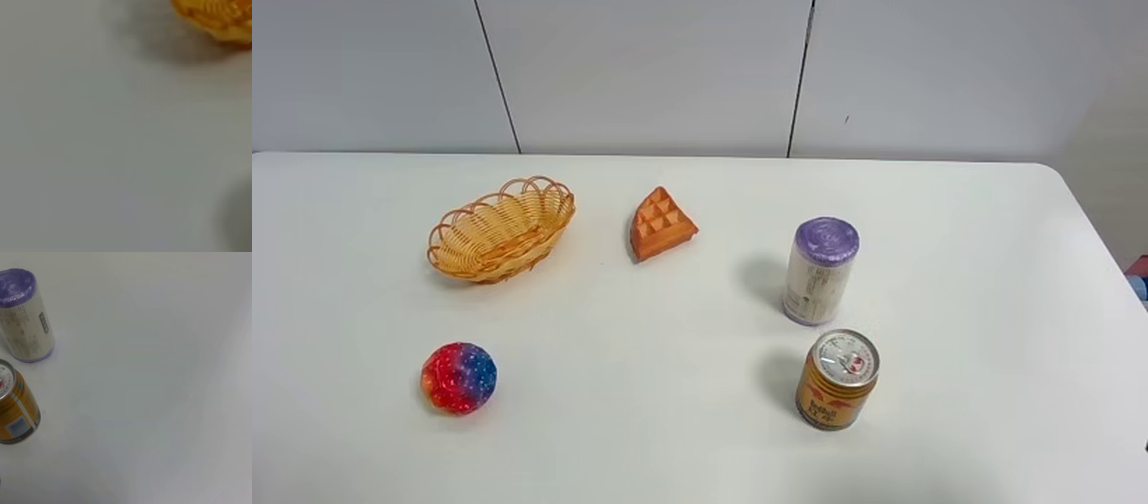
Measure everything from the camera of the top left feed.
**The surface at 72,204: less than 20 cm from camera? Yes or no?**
no

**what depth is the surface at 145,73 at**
49.3 cm

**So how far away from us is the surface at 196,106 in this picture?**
47.0 cm

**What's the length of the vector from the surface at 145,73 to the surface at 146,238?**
12.2 cm

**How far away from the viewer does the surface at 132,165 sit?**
44.6 cm

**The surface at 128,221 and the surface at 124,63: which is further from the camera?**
the surface at 124,63

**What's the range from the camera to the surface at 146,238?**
41.3 cm

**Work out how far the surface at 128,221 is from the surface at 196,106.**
8.9 cm

